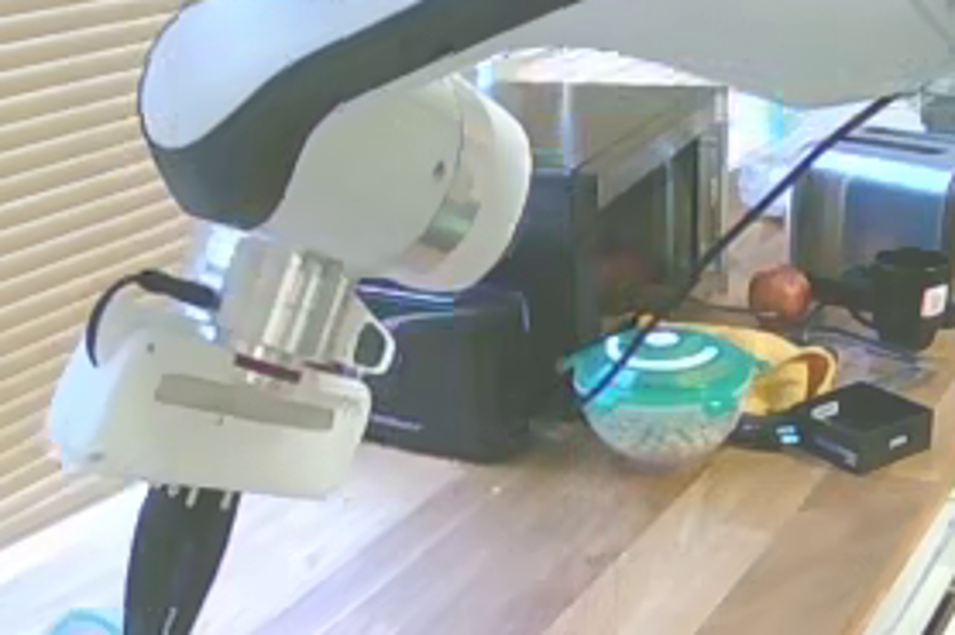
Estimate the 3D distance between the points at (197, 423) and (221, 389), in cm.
2.2
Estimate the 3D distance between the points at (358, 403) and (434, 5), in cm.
31.8
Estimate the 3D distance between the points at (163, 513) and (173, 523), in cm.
0.9
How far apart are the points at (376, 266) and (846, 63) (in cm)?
23.1
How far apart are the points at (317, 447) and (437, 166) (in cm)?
22.1
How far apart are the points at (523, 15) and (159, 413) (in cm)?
27.5
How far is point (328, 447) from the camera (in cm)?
75.7
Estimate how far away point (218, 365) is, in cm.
66.0
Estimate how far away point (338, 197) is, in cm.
55.4
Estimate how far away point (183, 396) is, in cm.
65.1
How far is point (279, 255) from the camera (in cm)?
65.1
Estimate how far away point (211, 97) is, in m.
0.521
